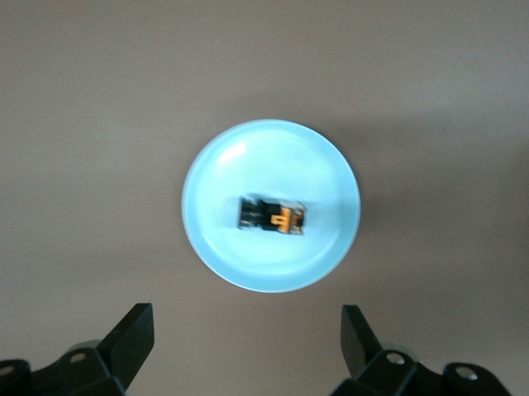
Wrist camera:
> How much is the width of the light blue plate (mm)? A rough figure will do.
187
